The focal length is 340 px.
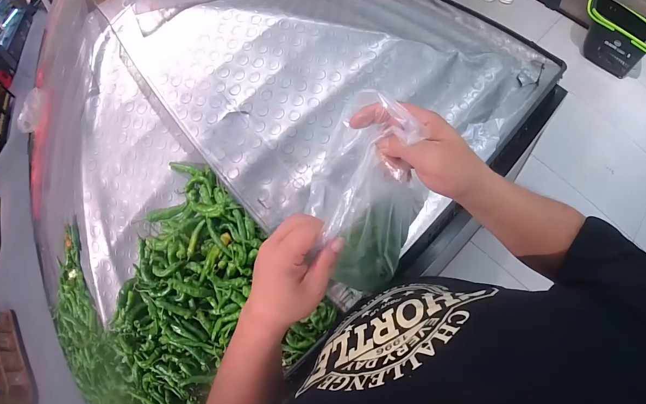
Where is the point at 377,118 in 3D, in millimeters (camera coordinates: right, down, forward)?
(52, -81, 316)

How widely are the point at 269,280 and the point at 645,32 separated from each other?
2472 millimetres

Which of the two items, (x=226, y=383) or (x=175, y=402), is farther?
(x=175, y=402)

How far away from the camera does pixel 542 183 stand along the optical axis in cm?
145.0

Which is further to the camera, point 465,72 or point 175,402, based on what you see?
point 465,72

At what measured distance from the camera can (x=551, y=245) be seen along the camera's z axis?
327 millimetres

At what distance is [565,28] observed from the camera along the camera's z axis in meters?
1.663

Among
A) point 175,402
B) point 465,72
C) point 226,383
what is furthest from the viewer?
point 465,72

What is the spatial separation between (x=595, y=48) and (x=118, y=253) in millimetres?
2585

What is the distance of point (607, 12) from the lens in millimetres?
1289

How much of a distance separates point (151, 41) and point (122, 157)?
0.815ft

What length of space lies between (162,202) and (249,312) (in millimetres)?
346

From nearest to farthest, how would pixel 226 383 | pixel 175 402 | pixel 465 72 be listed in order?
pixel 226 383
pixel 175 402
pixel 465 72

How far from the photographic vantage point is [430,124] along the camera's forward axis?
0.302m

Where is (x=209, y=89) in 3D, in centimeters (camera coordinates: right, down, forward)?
(-22.9, -21.4, 60.7)

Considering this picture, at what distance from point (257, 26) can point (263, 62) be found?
82 mm

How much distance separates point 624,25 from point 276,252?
239.4cm

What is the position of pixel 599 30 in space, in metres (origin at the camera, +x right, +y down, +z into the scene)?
(1.619, -1.032, 1.297)

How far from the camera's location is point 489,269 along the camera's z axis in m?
1.410

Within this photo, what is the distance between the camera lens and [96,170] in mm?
575

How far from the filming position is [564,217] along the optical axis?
1.040 feet

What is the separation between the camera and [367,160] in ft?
1.100
